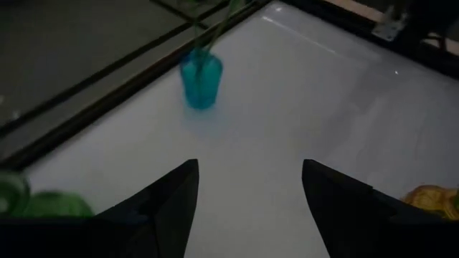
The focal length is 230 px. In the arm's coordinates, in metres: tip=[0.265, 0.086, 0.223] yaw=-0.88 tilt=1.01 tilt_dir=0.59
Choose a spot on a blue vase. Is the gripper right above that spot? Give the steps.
Blue vase: at (201, 67)
Where the gripper would land: (213, 256)
Error right in the image ≈ -0.037 m
Error up in the image ≈ 0.244 m
Image right, in the arm's axes = (cos(yaw), sin(yaw)) = (cos(-0.88), sin(-0.88)) = (0.637, -0.771)
Image up, in the arm's axes = (-sin(yaw), cos(yaw)) = (0.771, 0.637)
Move = error right · image right + error up · image up = -0.037 · (0.637, -0.771) + 0.244 · (0.771, 0.637) = (0.165, 0.184) m
New position = tip + move = (0.265, 0.086) + (0.165, 0.184) = (0.430, 0.270) m
Distance to move = √(0.165² + 0.184²) = 0.247 m
Lined up (within 0.02 m)? 0.247 ≥ 0.02, so no
